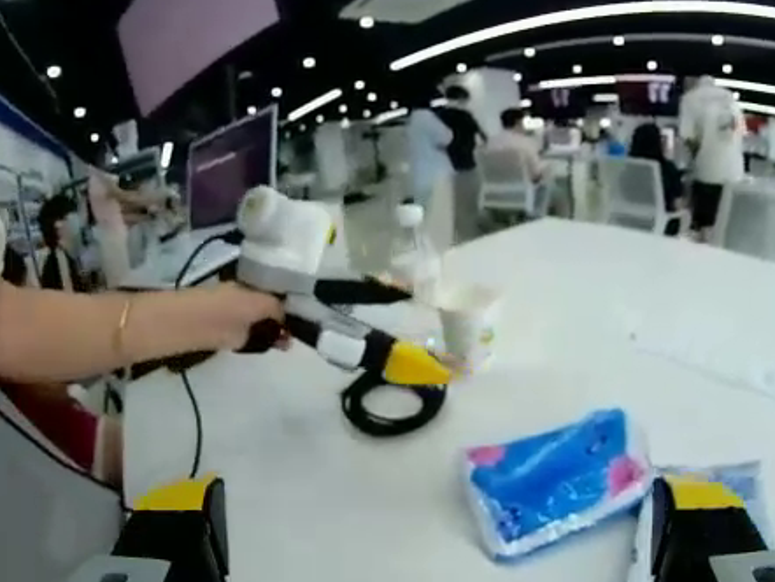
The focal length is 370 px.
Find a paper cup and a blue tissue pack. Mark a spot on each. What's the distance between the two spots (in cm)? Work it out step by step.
Paper cup: pixel (469, 305), depth: about 41.2 cm
Blue tissue pack: pixel (542, 486), depth: about 24.1 cm
Difference in the image plane: about 14.1 cm
Depth difference = 41.2 - 24.1 = 17.1 cm
Straight-line distance = sqrt(difference in the image plane^2 + depth difference^2) = sqrt(14.1^2 + 17.1^2) = 22.2 cm
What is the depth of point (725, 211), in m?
1.031
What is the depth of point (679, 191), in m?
1.896
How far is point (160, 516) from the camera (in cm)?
6.8
